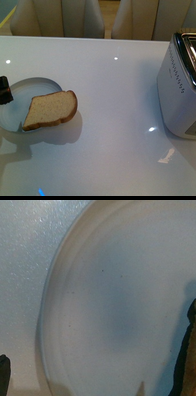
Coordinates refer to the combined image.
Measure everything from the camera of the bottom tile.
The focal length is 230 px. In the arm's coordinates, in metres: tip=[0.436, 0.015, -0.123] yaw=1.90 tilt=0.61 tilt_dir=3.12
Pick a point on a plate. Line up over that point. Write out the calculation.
Plate: pixel (128, 291)
Spot straight below the gripper: (80, 354)
Gap right in the picture ≈ 0.029 m
Gap up in the picture ≈ 0.040 m
Picture right, in the arm's axes = (cos(yaw), sin(yaw)) = (cos(1.90), sin(1.90)) = (-0.323, 0.946)
Picture up, in the arm's axes = (-sin(yaw), cos(yaw)) = (-0.946, -0.323)
Move = gap right × picture right + gap up × picture up = 0.029 × (-0.323, 0.946) + 0.040 × (-0.946, -0.323) = (-0.047, 0.015) m
Target = tip + move = (0.436, 0.015) + (-0.047, 0.015) = (0.389, 0.030) m
Length of the move = √((-0.047)² + 0.015²) = 0.049 m
Already lined up (within 0.02 m)? 0.049 ≥ 0.02, so no
